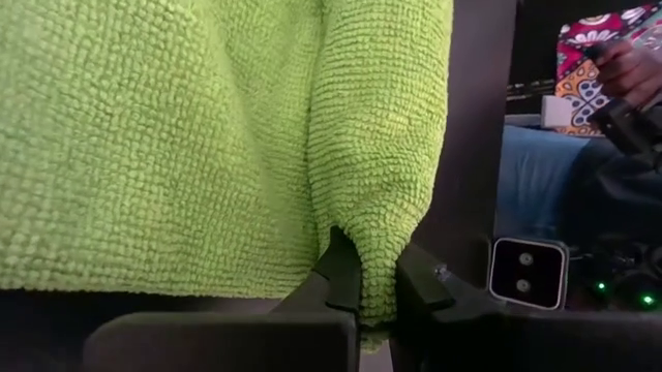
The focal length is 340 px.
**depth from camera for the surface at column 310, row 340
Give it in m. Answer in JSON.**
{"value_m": 0.035}

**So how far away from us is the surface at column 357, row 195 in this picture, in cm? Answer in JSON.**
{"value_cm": 9.9}

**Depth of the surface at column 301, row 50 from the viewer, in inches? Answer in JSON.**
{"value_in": 4.8}

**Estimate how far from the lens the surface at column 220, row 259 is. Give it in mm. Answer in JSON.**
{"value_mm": 98}

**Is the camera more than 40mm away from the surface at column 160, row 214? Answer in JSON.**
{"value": true}

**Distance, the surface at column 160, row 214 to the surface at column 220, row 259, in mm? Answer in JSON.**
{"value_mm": 22}

